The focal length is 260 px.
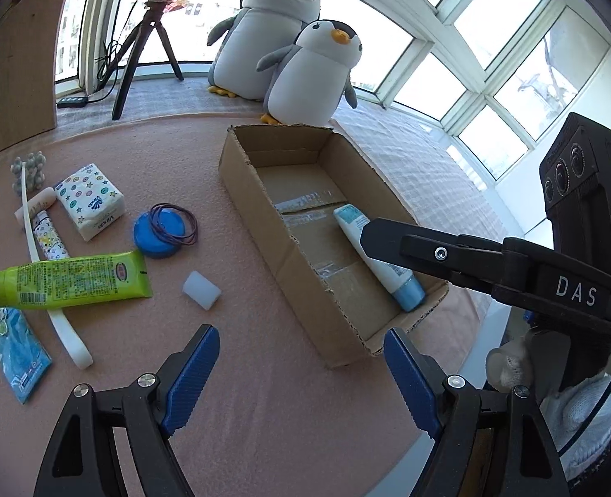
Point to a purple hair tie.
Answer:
(176, 224)

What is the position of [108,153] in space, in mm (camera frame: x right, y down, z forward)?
(-245, -122, 232)

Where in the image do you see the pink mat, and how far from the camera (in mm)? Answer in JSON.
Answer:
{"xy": [280, 411], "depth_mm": 175}

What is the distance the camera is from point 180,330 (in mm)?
178

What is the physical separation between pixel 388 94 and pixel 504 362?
937 millimetres

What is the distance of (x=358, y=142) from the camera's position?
1.662 ft

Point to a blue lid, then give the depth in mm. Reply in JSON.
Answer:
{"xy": [158, 237], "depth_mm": 196}

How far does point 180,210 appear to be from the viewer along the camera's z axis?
0.234 metres

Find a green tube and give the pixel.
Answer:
(69,280)

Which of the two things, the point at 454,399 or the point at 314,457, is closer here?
the point at 454,399

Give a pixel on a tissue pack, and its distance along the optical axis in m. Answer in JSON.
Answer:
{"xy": [89, 202], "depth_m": 0.166}

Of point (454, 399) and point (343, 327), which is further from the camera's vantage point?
point (343, 327)

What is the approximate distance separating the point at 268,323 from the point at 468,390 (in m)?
0.177

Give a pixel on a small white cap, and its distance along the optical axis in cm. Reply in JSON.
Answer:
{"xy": [201, 289], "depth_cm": 19.5}

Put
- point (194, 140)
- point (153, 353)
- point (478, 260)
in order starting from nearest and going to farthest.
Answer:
point (478, 260)
point (153, 353)
point (194, 140)

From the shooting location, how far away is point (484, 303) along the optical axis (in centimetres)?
40.2

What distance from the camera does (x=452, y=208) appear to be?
559 millimetres

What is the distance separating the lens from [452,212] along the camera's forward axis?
1.792 feet

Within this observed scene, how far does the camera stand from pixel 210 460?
129 millimetres

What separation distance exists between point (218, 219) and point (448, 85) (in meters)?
1.317

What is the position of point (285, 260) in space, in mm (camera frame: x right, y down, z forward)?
(-17, 10, 211)

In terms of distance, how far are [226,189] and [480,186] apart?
3.558 ft

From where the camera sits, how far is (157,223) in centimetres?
20.2
